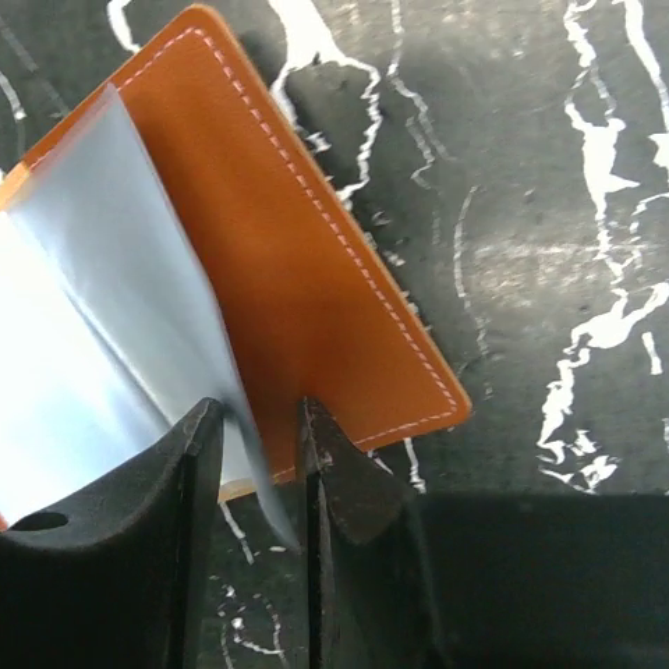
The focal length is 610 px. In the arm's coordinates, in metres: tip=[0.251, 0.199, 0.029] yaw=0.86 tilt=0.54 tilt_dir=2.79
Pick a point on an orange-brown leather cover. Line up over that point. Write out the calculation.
Orange-brown leather cover: pixel (328, 337)
Going straight down, the gripper lands at: (264, 394)
Offset right in the picture ≈ 0.017 m
Offset up in the picture ≈ 0.017 m
Picture right, in the arm's axes = (cos(yaw), sin(yaw)) = (cos(0.86), sin(0.86)) = (0.652, 0.758)
Picture up, in the arm's axes = (-sin(yaw), cos(yaw)) = (-0.758, 0.652)
Move = offset right · picture right + offset up · picture up = 0.017 · (0.652, 0.758) + 0.017 · (-0.758, 0.652) = (-0.002, 0.024) m
Target = tip + move = (0.251, 0.199) + (-0.002, 0.024) = (0.249, 0.223) m
Distance to move = √((-0.002)² + 0.024²) = 0.024 m
Already lined up (within 0.02 m)? 0.024 ≥ 0.02, so no
